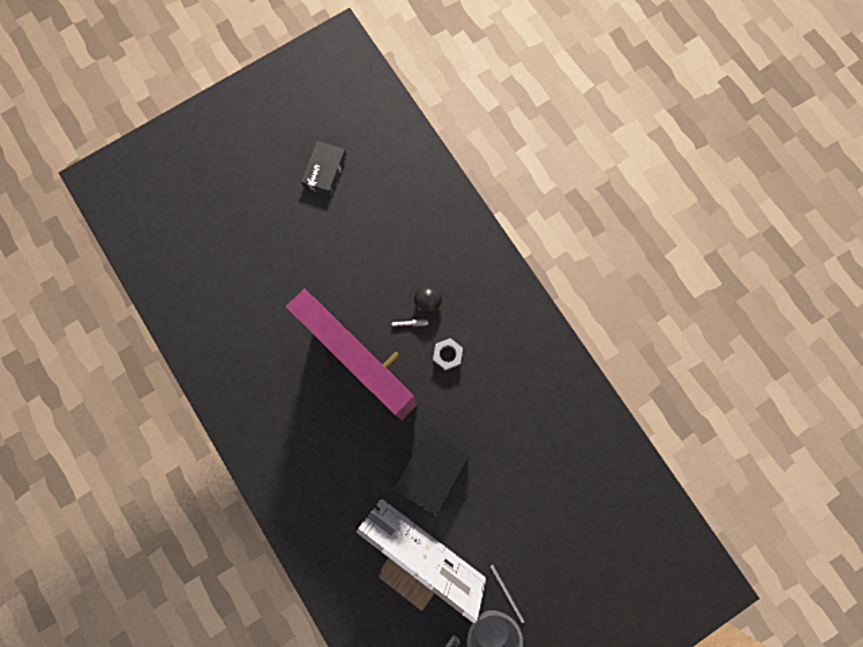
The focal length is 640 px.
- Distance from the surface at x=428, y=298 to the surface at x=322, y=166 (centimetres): 25.8
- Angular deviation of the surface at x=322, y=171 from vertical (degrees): 90
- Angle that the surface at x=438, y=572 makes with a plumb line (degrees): 17
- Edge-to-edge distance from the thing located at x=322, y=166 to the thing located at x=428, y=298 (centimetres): 19.9
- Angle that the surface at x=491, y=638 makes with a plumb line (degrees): 90
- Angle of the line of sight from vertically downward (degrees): 11
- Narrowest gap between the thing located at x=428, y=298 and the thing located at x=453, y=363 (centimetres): 4.4
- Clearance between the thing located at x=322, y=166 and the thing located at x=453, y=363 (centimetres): 27.6
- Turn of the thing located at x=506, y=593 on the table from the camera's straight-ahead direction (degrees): 29
